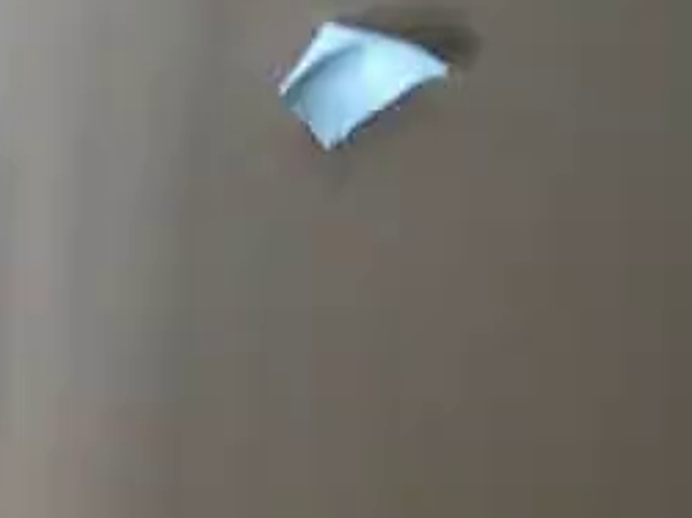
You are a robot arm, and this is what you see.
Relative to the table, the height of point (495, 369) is 0 millimetres.
